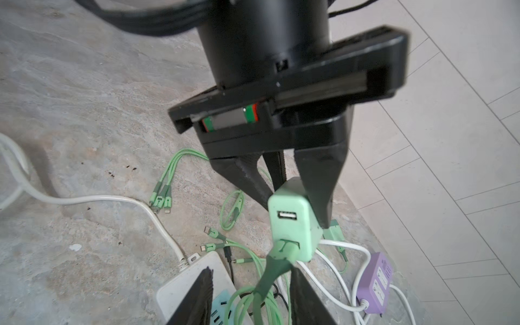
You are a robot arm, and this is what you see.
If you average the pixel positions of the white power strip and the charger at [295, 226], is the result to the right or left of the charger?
left
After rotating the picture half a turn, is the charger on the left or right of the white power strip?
left
